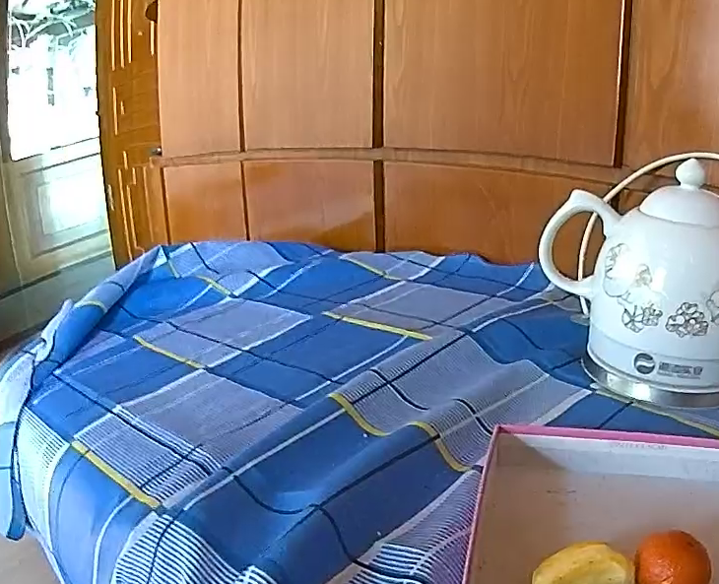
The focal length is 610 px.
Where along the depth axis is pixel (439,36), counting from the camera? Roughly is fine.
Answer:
The distance from the camera to pixel (439,36) is 0.79 m.
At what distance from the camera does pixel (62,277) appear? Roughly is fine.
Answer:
The range from the camera to pixel (62,277) is 4.05 m.
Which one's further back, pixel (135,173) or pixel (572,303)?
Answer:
Of pixel (135,173) and pixel (572,303), the one farther from the camera is pixel (135,173).
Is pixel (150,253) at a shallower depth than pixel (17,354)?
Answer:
no
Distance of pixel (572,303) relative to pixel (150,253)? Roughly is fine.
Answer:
The distance from pixel (150,253) to pixel (572,303) is 0.59 m.
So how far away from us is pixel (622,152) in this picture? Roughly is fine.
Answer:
Pixel (622,152) has a depth from the camera of 0.64 m.
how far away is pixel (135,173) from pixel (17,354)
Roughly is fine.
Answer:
The segment joining pixel (17,354) and pixel (135,173) has a length of 1.90 m.
